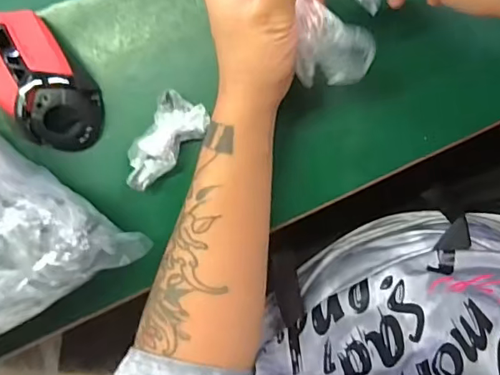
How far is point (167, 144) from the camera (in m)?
0.396
